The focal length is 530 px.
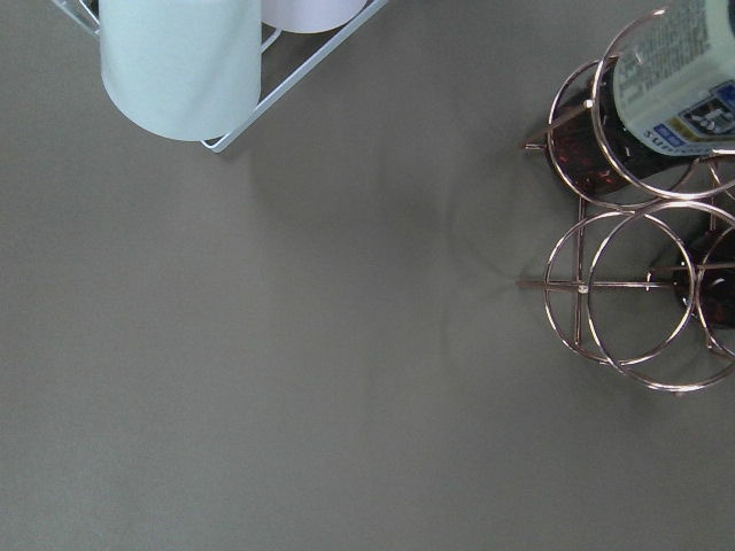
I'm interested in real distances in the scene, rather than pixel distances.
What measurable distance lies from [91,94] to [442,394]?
11.91 inches

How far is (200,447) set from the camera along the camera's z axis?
357 millimetres

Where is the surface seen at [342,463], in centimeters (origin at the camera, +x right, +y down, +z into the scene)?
(-1.7, 12.4, 35.8)

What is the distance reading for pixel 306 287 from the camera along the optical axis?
35.3cm

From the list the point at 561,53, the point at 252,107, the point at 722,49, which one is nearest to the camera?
the point at 722,49

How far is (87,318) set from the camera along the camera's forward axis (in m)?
0.35

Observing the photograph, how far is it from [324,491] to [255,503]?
0.154 feet

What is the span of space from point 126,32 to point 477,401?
28.6 cm

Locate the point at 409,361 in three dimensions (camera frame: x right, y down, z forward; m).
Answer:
(0.027, 0.055, 0.355)

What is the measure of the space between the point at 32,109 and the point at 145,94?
168mm

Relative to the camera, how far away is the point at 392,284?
0.35 m

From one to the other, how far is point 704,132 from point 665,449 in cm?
23.0

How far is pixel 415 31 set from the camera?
0.35m

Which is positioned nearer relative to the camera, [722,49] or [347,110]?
[722,49]

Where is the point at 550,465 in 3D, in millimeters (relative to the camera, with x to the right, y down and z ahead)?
(123, 126, 359)

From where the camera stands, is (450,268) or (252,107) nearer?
(252,107)

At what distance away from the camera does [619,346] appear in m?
0.36

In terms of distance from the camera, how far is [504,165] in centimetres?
35.1

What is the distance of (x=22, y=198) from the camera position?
349 millimetres

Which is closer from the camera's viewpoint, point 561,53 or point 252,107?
point 252,107

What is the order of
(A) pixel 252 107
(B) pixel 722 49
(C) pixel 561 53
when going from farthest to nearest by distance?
(C) pixel 561 53 > (A) pixel 252 107 > (B) pixel 722 49

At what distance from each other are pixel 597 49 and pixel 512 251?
0.14 m

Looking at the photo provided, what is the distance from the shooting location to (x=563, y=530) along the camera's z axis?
36.0cm
